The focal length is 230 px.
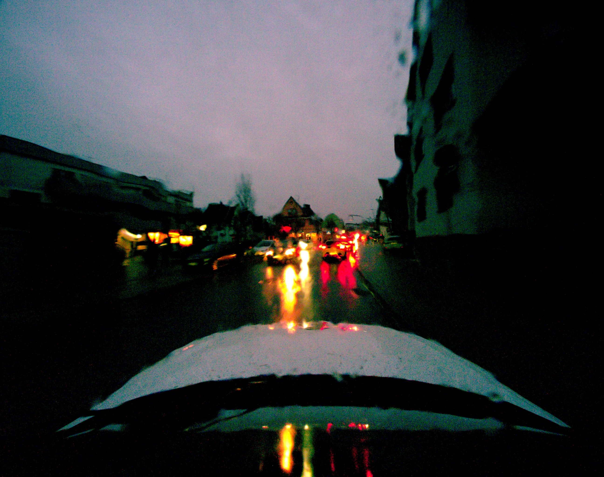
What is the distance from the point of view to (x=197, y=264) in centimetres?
1147

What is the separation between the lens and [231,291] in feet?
22.6

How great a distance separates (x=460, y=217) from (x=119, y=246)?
14241 mm

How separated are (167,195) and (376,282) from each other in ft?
123

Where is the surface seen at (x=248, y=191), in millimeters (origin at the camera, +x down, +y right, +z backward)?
(-3499, -4499, -17452)

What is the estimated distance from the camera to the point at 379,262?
12827mm

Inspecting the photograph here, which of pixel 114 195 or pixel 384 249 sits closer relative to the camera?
pixel 384 249

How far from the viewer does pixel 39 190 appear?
66.1ft

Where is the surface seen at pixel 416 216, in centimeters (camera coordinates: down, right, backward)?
(-113, 606, -1246)

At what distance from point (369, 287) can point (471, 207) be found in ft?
10.9

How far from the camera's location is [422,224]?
1077cm

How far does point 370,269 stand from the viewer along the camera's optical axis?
10455mm

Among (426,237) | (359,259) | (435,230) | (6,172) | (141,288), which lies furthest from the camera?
(6,172)

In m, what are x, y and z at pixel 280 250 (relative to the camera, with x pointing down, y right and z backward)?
(0.88, -1.72, -15.28)

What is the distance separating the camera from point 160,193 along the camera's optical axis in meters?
34.0

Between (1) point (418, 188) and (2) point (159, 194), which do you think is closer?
(1) point (418, 188)

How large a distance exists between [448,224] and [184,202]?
138 ft

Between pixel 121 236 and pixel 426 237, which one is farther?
pixel 121 236

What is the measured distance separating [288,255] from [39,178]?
24.1m

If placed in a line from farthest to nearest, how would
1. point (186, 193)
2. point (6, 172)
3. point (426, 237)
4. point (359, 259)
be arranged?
point (186, 193) → point (6, 172) → point (359, 259) → point (426, 237)

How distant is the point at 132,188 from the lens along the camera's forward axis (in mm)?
29411

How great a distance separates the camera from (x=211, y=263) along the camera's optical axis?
38.3 ft

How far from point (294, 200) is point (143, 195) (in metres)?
35.9
